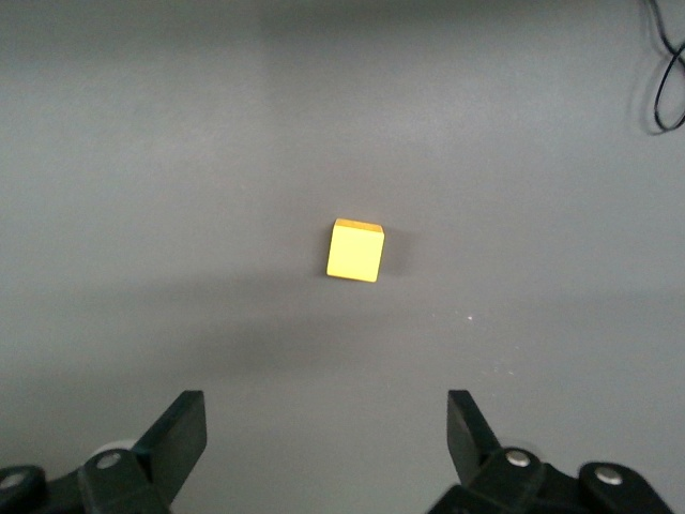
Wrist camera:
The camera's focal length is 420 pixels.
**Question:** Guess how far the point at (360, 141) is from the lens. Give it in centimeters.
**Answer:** 43 centimeters.

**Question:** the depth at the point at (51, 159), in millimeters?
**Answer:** 437 millimeters.

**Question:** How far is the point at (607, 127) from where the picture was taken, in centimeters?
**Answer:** 42 centimeters.

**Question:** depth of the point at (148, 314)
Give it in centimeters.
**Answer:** 47 centimeters.

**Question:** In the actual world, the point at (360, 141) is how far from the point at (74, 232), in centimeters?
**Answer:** 33 centimeters.

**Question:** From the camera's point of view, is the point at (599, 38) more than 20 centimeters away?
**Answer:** Yes.

